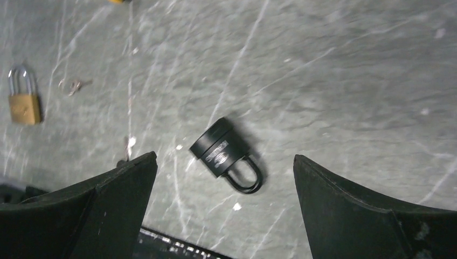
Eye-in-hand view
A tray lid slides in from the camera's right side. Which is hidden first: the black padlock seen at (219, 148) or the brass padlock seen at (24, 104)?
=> the black padlock
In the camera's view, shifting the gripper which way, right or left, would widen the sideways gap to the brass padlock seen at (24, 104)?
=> right
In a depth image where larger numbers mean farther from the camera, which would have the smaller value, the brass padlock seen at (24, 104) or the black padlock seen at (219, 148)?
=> the black padlock
